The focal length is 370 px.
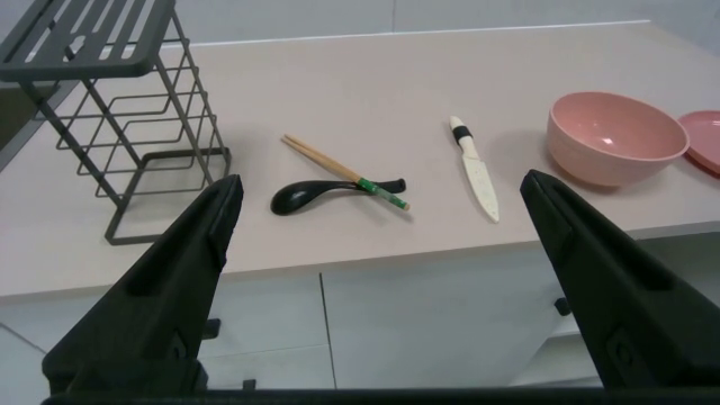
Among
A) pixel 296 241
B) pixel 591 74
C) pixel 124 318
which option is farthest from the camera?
pixel 591 74

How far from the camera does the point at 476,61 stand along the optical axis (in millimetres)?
733

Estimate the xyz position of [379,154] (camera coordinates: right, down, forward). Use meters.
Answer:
(0.028, -0.072, 0.512)

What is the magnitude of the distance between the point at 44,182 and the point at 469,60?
73.0 centimetres

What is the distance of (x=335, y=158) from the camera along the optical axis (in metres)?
0.508

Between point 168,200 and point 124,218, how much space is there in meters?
0.051

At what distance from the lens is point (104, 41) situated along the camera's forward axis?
0.301 metres

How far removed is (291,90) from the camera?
64.5cm

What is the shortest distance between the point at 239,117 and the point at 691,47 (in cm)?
95.2

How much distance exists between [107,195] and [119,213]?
24mm

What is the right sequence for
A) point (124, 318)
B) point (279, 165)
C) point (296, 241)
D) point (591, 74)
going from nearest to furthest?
1. point (124, 318)
2. point (296, 241)
3. point (279, 165)
4. point (591, 74)

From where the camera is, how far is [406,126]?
56.4 centimetres

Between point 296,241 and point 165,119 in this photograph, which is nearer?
point 296,241

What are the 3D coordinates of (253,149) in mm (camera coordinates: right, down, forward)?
(-149, -82, 524)

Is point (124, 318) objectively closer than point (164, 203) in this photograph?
Yes

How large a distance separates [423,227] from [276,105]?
34.2 centimetres

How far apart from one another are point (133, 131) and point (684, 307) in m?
0.644

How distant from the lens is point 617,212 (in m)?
0.435

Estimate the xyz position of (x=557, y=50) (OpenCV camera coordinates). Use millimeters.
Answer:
(419, -331, 777)

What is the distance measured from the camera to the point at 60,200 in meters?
0.453

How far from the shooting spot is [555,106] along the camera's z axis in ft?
1.546

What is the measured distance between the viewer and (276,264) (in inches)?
15.06

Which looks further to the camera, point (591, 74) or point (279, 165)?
point (591, 74)
